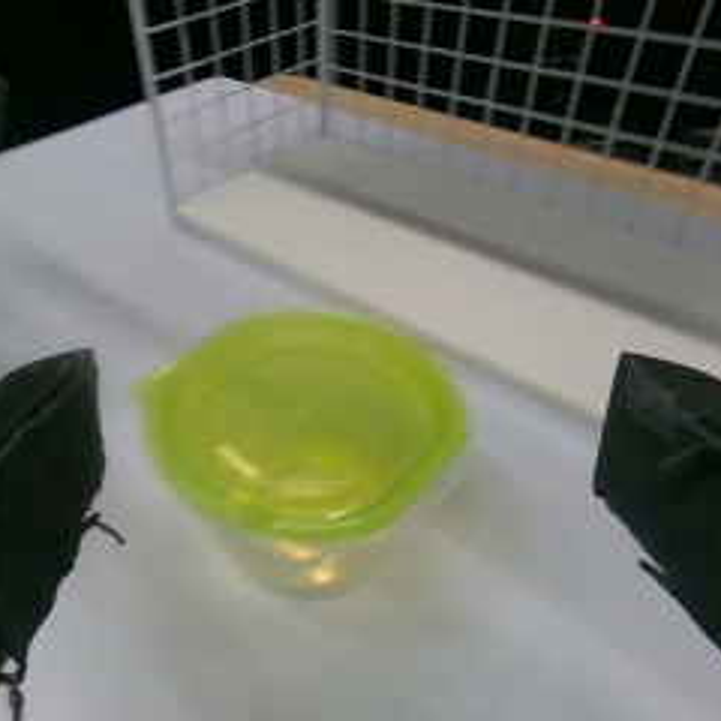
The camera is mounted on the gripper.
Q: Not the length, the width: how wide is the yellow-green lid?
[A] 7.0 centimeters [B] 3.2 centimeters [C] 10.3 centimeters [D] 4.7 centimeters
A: C
